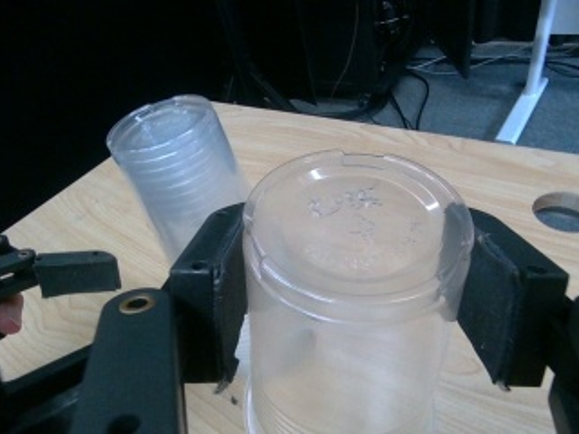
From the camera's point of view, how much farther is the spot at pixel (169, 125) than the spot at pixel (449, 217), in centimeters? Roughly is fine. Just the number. 9
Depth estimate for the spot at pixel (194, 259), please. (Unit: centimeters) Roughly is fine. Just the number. 8
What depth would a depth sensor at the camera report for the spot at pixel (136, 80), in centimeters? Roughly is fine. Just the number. 139
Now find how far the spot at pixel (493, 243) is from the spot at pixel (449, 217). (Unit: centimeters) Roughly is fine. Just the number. 1
